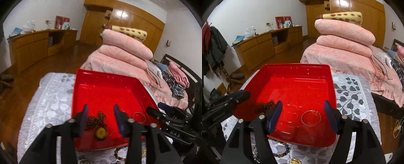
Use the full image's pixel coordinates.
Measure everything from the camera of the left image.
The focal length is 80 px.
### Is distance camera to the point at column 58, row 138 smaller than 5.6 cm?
No.

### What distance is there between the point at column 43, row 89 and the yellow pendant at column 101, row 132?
23 cm.

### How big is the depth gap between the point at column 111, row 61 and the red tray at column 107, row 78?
46 cm.

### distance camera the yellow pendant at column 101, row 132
16 cm.

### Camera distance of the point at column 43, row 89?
21 cm.

